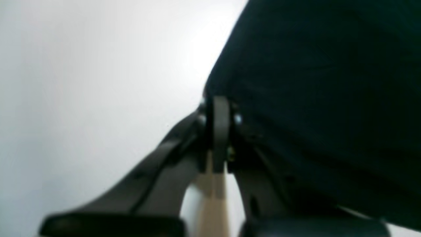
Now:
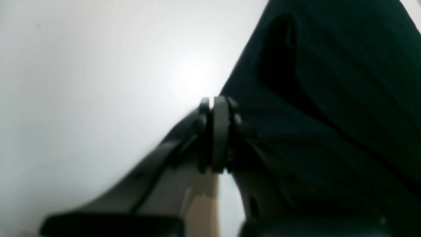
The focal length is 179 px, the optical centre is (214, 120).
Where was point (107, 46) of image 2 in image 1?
out of view
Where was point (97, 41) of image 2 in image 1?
out of view
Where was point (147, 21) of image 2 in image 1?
out of view
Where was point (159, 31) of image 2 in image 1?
out of view
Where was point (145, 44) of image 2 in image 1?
out of view
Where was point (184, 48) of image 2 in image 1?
out of view
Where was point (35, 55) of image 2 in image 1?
out of view
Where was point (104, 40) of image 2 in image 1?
out of view
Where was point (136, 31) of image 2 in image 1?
out of view
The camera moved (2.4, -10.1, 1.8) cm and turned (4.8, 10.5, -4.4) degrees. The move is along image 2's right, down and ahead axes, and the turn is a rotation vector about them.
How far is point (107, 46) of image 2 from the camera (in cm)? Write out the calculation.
Match in image 1: out of view, so can't triangulate
Depth: about 11.3 cm
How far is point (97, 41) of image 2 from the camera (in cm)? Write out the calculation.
Match in image 1: out of view, so can't triangulate
Depth: about 11.2 cm
